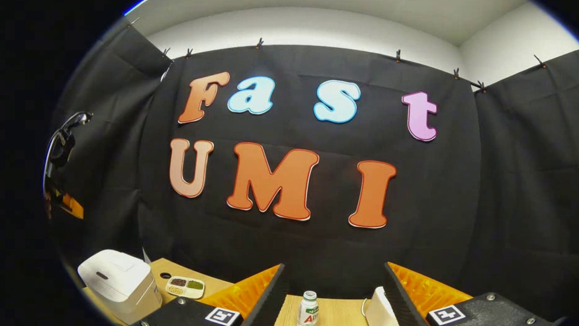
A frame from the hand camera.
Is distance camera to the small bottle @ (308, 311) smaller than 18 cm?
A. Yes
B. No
B
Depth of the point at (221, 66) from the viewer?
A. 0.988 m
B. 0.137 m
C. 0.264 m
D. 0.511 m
A
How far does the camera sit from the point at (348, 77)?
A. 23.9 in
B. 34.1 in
B
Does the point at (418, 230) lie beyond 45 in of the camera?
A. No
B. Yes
A
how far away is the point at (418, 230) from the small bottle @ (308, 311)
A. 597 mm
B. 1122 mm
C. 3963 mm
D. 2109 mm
A
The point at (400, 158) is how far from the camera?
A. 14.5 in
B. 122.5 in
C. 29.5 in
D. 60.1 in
C
